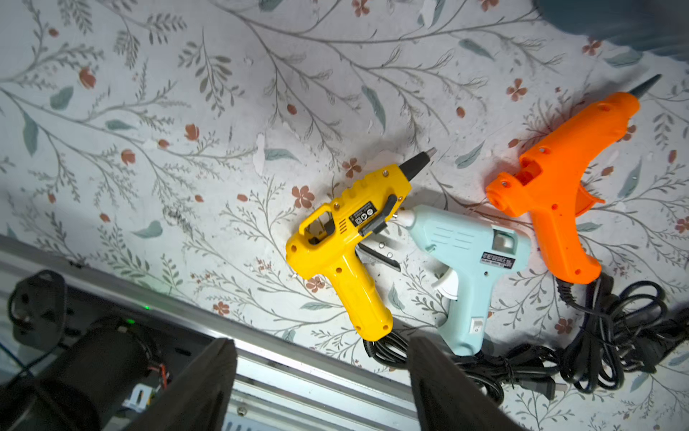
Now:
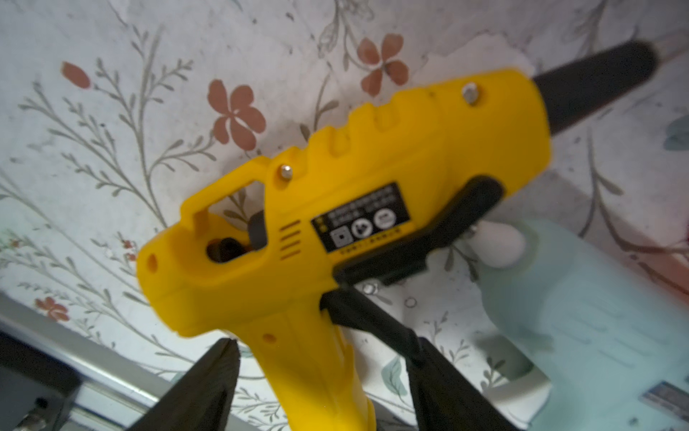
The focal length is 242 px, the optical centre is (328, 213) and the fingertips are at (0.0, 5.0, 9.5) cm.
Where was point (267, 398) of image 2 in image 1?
[334, 332]
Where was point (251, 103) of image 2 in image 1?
[308, 191]
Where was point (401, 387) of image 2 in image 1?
[400, 303]
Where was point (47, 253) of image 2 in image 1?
[222, 277]
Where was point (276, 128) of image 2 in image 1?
[318, 197]
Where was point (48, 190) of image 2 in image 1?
[226, 245]
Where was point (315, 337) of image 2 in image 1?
[356, 265]
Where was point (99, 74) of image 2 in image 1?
[251, 195]
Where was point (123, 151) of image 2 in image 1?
[259, 221]
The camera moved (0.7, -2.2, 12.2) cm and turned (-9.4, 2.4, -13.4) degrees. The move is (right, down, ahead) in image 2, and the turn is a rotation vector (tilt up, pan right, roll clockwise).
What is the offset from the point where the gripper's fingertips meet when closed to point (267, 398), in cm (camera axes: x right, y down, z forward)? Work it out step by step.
Same point in image 1: (334, 332)
Lens distortion: small
Without the rotation = (334, 332) rotated by (9.4, -2.4, 13.4) degrees = (302, 284)
Shift in y = 284 - 398 = -114 px
Pixels from centre = 284 - 213 = 71 px
Depth = (focal length · move down - pixels from centre · move ahead) / shift = (242 · (-2.2) - 71 · 12.2) / (-114) = (-532.4 - 866.2) / (-114) = -1398.6 / (-114) = 12.3 cm
Right of the camera ≈ -3.0 cm
Down from the camera ≈ 8.8 cm
Offset = (right, down, depth) - fingertips = (-3.0, 8.8, 12.3) - (0.0, 5.0, 9.5) = (-3.0, 3.8, 2.8) cm
Between the fingers? no
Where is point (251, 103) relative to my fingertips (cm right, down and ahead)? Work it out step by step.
Same point in image 1: (308, 191)
Lens distortion: small
Without the rotation = (308, 191) rotated by (9.4, -2.4, 13.4) degrees = (308, 145)
Shift in x = 308 - 251 = 57 px
Pixels from centre = 308 - 328 = -20 px
Depth = (focal length · move right - pixels from centre · move ahead) / shift = (242 · 0.7 - (-20) · 12.2) / 57 = (169.4 - (-244)) / 57 = 413.4 / 57 = 7.3 cm
Right of the camera ≈ -2.3 cm
Down from the camera ≈ -3.1 cm
Offset = (right, down, depth) - fingertips = (-2.3, -3.1, 7.3) - (0.0, 5.0, 9.5) = (-2.3, -8.1, -2.2) cm
Between the fingers? no
